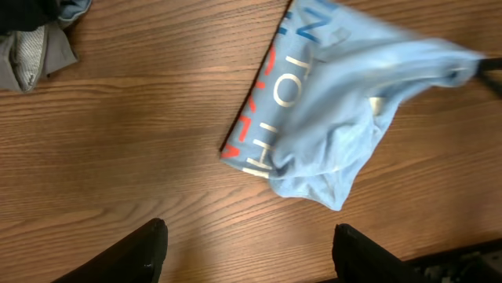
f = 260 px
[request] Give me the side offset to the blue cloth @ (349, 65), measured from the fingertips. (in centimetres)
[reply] About 11.9 cm to the right, I think.
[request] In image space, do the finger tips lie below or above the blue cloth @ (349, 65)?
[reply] The finger tips appear below the blue cloth @ (349, 65) in the image.
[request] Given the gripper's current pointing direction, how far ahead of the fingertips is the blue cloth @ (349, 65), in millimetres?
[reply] I'd say 248 mm.
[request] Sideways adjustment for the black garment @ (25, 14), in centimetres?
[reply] Best guess: 15.0 cm to the left.
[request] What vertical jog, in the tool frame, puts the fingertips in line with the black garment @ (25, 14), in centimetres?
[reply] You'd move 7.4 cm up.
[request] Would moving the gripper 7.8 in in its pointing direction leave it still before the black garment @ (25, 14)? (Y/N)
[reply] N
